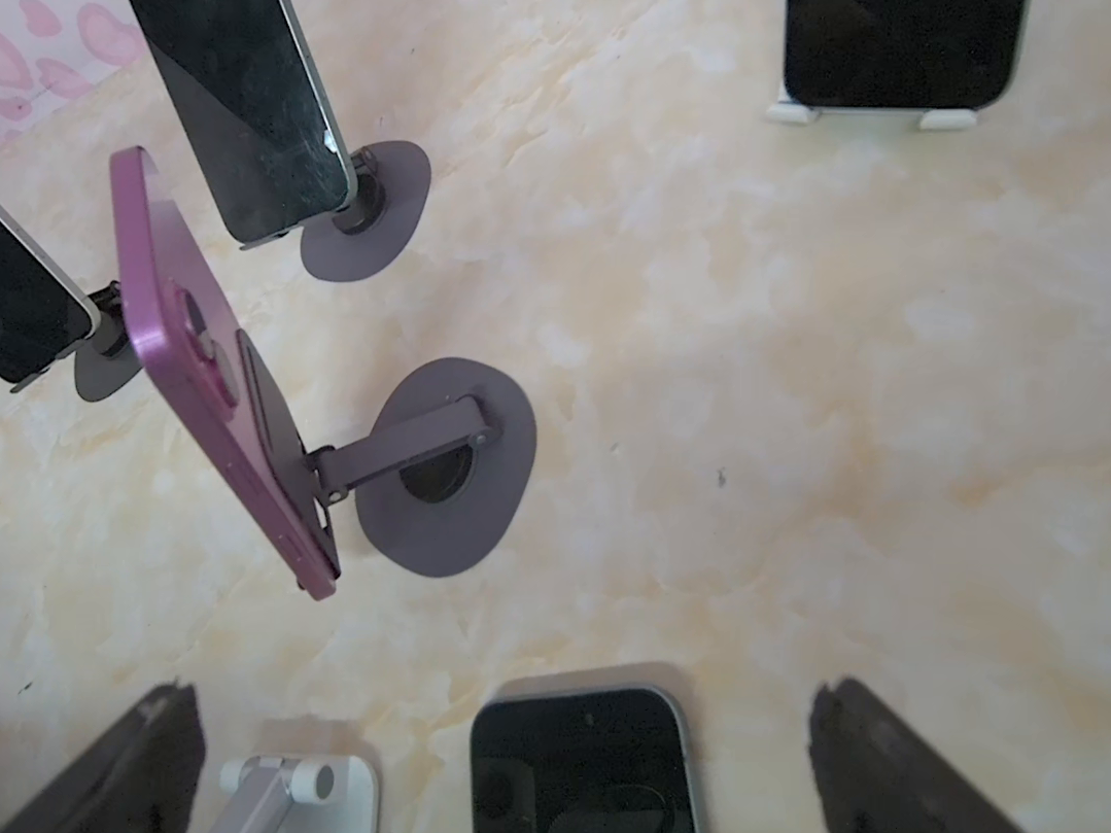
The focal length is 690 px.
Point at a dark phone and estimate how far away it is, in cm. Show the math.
Position in the image: (583, 803)
Edge pixels: (473, 824), (696, 813)
Span in pixels = sqrt((696 - 473)^2 + (824 - 813)^2) = 223 px
True span ≈ 6.9 cm
Distance = focal length * true span / span in pixels = 690 * 6.9 / 223 = 21.3 cm
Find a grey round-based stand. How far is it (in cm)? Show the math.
Position in the image: (350, 245)
Edge pixels: (324, 280), (417, 145)
Span in pixels = sqrt((417 - 324)^2 + (280 - 145)^2) = 164 px
True span ≈ 8.4 cm
Distance = focal length * true span / span in pixels = 690 * 8.4 / 164 = 35.3 cm
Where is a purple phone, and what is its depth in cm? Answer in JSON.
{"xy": [199, 357], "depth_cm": 15.3}
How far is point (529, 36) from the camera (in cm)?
36.7
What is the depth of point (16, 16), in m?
0.607
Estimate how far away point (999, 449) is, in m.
0.198
